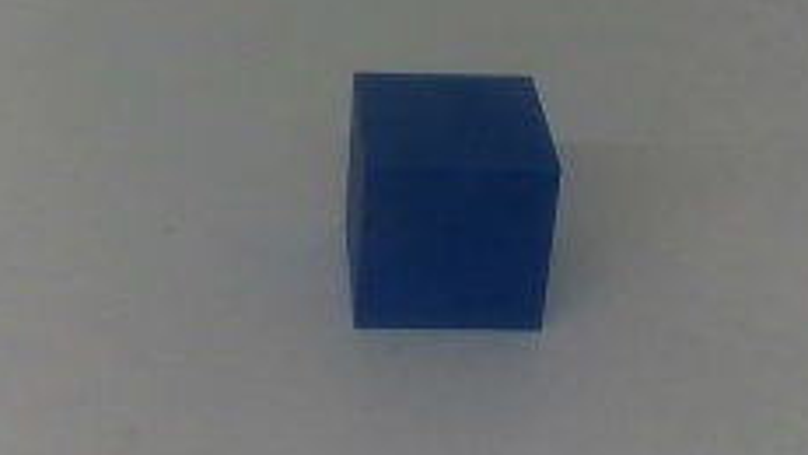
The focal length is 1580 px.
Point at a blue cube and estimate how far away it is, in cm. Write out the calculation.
Pixel: (452, 197)
Endpoints: (452, 75), (452, 330)
Span in the image = 330 - 75 = 255 px
Real span: about 6.8 cm
Depth = focal length * real span / span in the image = 1580 * 6.8 / 255 = 42.1 cm
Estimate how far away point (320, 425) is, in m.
0.38
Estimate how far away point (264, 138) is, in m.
0.50
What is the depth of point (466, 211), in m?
0.39
